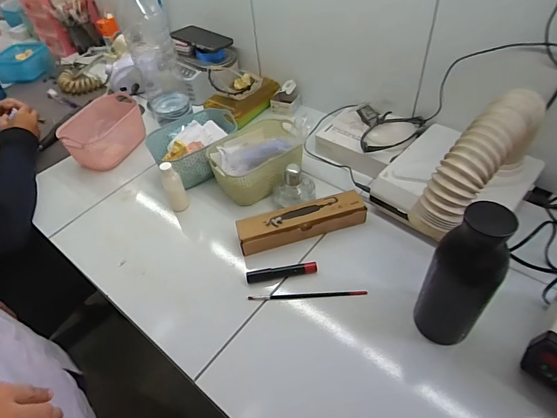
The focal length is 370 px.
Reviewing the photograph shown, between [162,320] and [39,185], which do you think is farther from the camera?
[39,185]

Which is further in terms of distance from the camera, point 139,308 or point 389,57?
point 389,57

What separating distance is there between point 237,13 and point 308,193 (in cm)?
48.0

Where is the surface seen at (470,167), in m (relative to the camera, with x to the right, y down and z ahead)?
(0.218, -0.048, 0.420)

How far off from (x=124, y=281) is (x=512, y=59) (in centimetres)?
67.1

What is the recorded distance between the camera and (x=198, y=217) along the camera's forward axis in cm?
66.7

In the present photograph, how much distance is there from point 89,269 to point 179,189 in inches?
7.71

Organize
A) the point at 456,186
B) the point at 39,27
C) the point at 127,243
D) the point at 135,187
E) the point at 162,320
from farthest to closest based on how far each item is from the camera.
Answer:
the point at 39,27
the point at 135,187
the point at 127,243
the point at 162,320
the point at 456,186

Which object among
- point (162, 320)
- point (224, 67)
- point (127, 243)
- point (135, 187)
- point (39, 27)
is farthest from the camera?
point (39, 27)

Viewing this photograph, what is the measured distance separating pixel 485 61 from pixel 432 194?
0.272m

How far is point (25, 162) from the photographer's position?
77.4 cm

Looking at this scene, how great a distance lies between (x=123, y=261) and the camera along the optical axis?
61.6 centimetres

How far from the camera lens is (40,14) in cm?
112.3

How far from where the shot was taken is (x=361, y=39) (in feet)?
2.324

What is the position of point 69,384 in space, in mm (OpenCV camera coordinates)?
(-322, 271, 565)

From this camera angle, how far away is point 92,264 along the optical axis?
2.007 feet

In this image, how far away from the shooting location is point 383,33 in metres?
0.669

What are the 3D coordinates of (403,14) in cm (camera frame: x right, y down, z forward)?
(21.1, -32.8, 61.9)

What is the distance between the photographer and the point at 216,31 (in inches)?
36.01

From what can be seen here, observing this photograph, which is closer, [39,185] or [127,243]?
[127,243]

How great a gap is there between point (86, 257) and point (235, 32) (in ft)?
1.993

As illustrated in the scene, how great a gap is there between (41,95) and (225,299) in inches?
34.07

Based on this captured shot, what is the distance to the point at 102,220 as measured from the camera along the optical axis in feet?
2.204
